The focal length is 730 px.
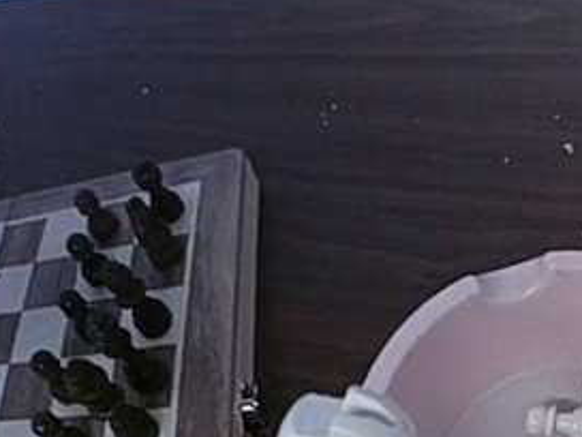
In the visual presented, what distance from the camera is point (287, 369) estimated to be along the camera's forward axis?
1.021 ft

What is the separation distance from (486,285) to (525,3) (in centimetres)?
24.6

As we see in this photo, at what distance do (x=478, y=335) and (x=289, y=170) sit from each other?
16.5 centimetres

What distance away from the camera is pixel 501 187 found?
0.34 meters

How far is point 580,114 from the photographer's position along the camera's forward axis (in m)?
0.35

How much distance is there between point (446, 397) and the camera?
0.845 feet

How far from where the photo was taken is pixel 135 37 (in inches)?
21.16

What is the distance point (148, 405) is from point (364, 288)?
0.358 ft

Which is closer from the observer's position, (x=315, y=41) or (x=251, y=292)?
(x=251, y=292)

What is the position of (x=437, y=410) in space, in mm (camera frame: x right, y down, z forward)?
(53, 70, 255)

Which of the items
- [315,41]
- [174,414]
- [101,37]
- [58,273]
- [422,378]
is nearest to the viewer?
[422,378]

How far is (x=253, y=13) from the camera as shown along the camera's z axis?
0.51 meters

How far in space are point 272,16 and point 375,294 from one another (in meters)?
0.25

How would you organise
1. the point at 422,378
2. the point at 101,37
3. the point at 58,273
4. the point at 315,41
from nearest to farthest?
the point at 422,378 → the point at 58,273 → the point at 315,41 → the point at 101,37

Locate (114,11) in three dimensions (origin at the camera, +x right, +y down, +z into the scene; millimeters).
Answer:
(-148, -171, 578)

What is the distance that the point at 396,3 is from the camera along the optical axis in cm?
46.3

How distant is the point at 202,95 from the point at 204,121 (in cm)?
2.8

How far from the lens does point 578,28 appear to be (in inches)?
15.58

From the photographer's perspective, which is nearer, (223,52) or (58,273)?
(58,273)

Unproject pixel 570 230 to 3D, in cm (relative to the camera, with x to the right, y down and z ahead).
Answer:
(12.5, 0.6, 31.1)

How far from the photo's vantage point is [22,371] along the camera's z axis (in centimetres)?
32.1

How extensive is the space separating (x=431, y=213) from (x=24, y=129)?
1.018ft

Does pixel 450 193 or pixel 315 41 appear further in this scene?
pixel 315 41
